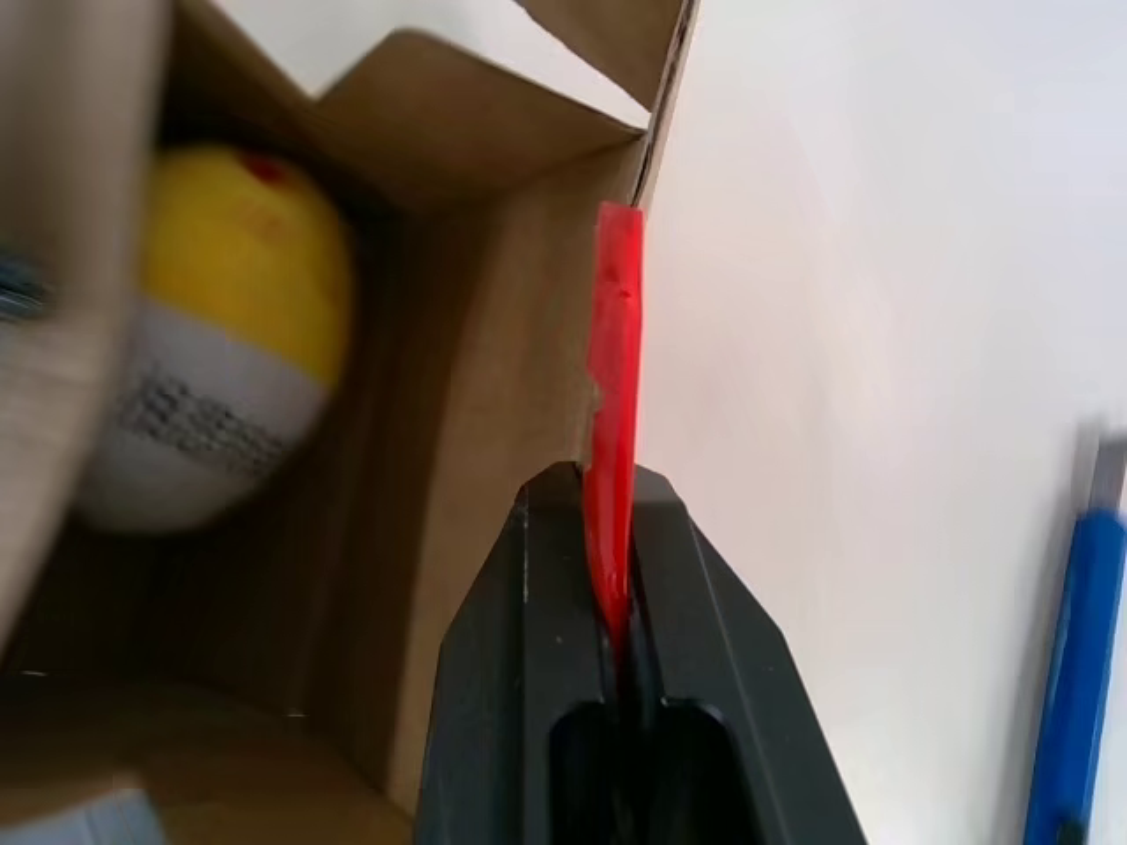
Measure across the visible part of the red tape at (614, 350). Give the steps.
Physical size ≈ 4.3 cm
Edges: (600, 610), (623, 204)
Size in the image = sqrt((623 - 600)^2 + (610 - 204)^2) = 407 px
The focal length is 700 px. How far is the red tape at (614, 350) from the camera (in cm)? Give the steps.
Depth = focal length * physical size / size in the image = 700 * 4.3 / 407 = 7.4 cm
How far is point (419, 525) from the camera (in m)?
0.132
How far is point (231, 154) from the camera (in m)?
0.128
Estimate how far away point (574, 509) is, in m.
0.072
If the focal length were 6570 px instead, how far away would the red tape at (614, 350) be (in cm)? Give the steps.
Depth = focal length * physical size / size in the image = 6570 * 4.3 / 407 = 69.4 cm
